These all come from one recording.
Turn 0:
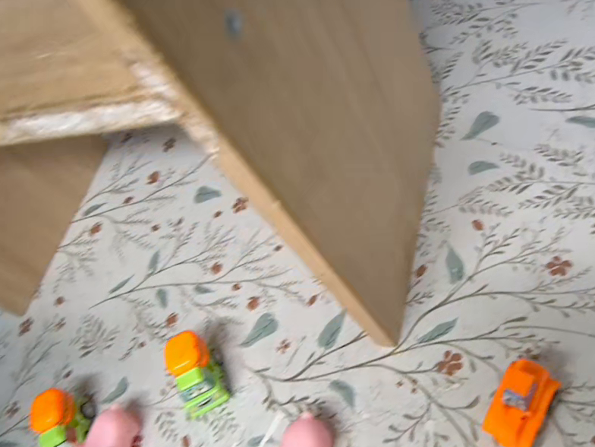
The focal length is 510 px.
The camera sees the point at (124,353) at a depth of 44.9 centimeters.
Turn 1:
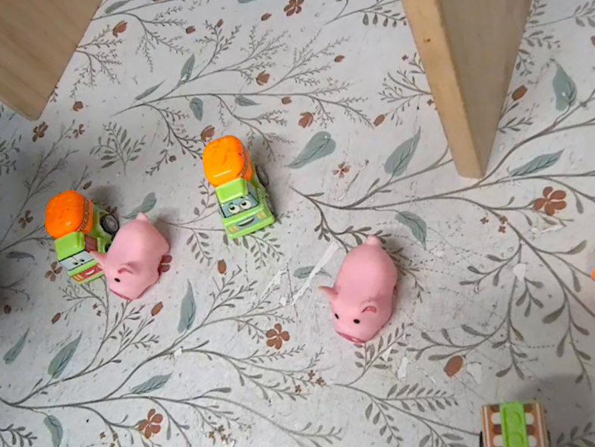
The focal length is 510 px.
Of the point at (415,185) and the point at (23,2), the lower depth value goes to the point at (415,185).
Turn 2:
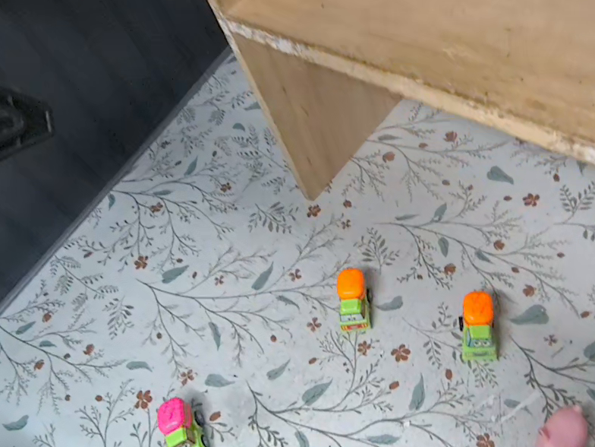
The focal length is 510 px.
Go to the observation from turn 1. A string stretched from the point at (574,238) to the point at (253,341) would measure 18.2 centimeters.
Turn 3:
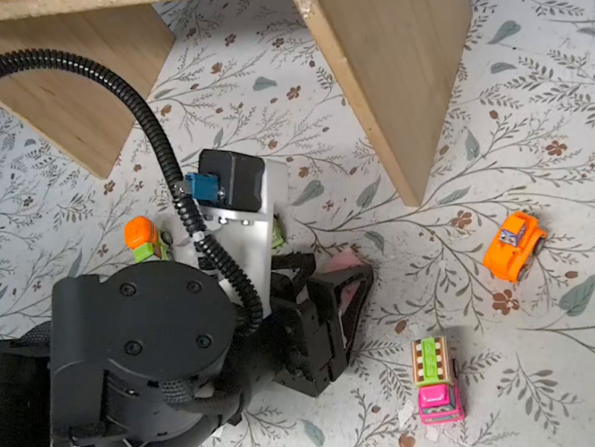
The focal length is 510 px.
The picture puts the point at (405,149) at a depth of 38.4 centimeters.
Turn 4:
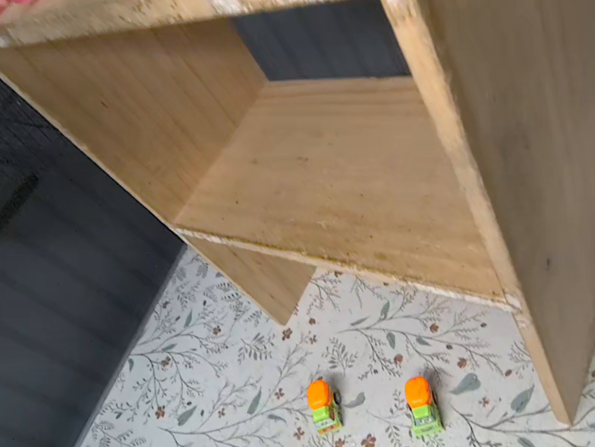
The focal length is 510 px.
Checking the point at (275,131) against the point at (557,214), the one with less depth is the point at (557,214).
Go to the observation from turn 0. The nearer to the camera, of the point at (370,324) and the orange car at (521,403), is the orange car at (521,403).
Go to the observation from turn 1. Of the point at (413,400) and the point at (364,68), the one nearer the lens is the point at (413,400).
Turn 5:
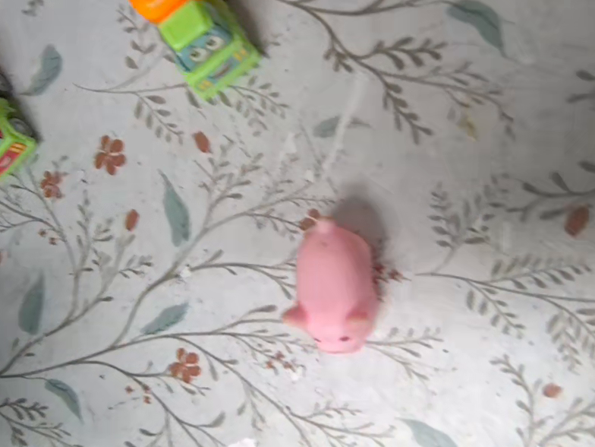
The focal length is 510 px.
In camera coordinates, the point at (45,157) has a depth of 27.3 centimeters.
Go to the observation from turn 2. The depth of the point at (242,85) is 76.4 centimeters.
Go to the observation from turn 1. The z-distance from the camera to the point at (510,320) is 23.1 centimeters.
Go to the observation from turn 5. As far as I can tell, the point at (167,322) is 24.6 centimeters from the camera.
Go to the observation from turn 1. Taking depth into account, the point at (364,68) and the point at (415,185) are 9.5 centimeters apart.
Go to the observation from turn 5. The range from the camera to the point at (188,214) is 24.1 centimeters.
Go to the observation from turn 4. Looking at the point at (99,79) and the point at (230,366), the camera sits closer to the point at (99,79).
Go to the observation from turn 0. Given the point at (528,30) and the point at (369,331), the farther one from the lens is the point at (528,30).
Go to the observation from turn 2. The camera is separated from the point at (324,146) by 57.2 centimeters.
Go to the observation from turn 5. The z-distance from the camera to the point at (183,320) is 24.3 centimeters.
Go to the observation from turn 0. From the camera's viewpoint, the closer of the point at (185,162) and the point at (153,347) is the point at (153,347).
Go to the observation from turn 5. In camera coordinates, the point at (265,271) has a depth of 22.6 centimeters.
